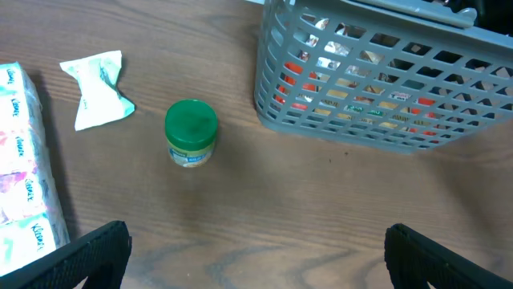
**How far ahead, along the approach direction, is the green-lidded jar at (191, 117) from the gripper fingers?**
Measured along the approach axis, the fingertips are short of the green-lidded jar at (191, 117) by 242 millimeters.

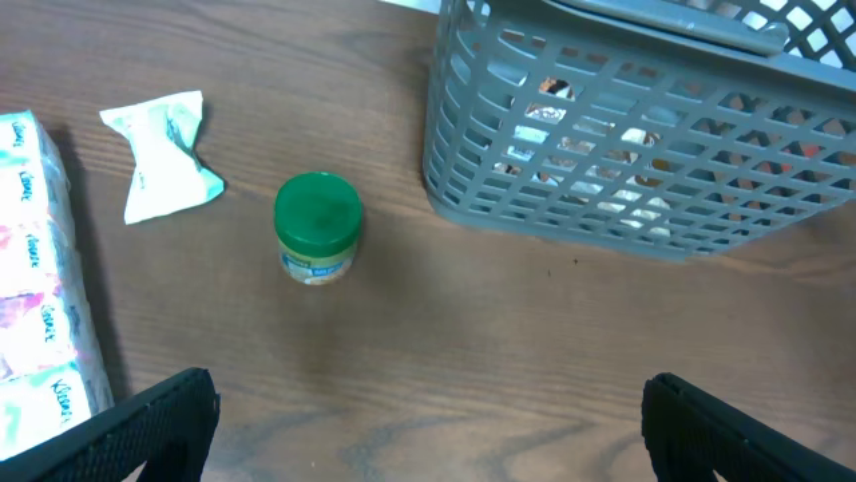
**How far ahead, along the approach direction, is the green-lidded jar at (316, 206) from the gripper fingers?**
Measured along the approach axis, the fingertips are short of the green-lidded jar at (316, 206) by 238 millimeters.

